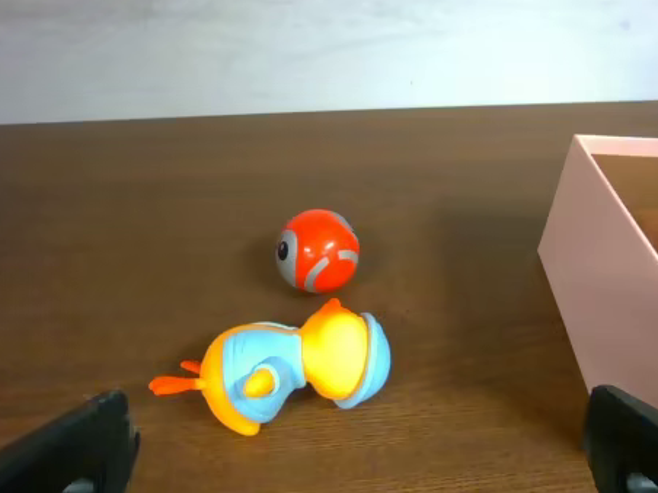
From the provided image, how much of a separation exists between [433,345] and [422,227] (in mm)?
131

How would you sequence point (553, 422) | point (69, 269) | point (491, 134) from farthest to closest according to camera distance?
point (491, 134), point (69, 269), point (553, 422)

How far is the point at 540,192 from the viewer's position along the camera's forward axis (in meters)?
0.44

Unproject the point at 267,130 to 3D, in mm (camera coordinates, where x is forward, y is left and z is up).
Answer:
(573, 73, 139)

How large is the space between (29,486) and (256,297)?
278mm

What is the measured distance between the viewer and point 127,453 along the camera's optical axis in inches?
3.81

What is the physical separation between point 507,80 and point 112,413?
2.063 feet

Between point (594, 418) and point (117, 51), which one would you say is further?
point (117, 51)

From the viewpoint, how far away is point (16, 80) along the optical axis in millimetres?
586

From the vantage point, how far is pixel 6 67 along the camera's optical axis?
57.7cm

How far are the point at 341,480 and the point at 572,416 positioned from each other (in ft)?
0.44

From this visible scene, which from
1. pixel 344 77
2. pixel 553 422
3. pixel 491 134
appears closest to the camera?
pixel 553 422

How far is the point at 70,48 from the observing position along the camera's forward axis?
56.7 cm

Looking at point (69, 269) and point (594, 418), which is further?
point (69, 269)

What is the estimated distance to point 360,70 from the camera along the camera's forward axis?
23.22 inches

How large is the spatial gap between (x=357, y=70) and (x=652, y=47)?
15.29 inches

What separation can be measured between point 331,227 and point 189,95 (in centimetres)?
37.6

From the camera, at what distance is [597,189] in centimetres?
27.3

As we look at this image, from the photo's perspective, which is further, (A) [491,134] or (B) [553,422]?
(A) [491,134]

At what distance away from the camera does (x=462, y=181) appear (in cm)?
46.4

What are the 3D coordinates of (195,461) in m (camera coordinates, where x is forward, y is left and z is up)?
(0.251, 0.069, -0.113)

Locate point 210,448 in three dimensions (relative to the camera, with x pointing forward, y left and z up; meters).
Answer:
(0.257, 0.063, -0.108)

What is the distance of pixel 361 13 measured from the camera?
55.1 cm
